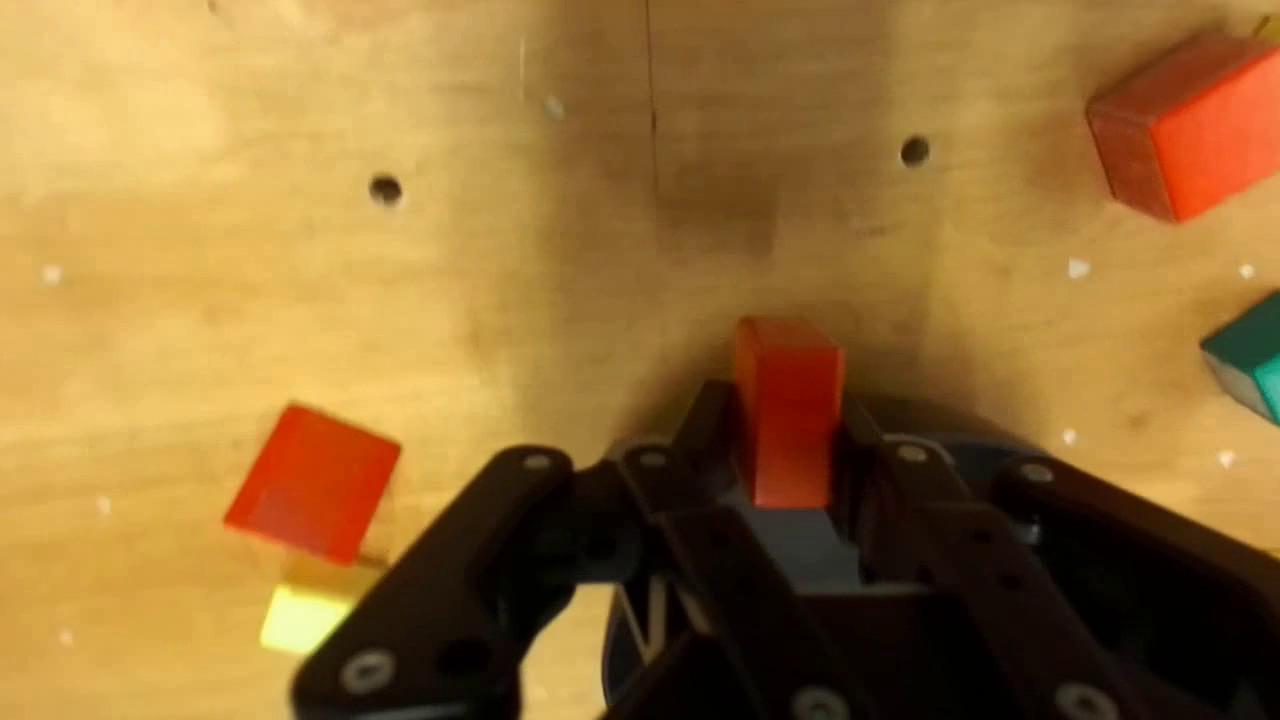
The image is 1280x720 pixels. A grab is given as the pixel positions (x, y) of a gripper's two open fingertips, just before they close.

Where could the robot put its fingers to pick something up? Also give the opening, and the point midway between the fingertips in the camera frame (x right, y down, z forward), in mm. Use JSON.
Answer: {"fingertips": [[184, 457], [451, 494]], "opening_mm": 86, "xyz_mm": [-109, 38, 250]}

